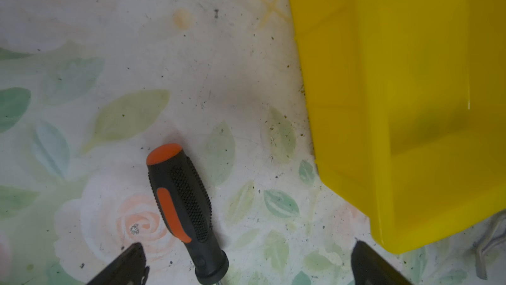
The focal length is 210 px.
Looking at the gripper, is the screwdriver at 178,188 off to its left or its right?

left

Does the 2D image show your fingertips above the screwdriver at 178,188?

no

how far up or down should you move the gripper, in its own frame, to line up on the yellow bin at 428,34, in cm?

up 7.8 cm

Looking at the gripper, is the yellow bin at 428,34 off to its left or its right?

right

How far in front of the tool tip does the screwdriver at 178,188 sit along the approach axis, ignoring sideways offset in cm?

~4.4 cm

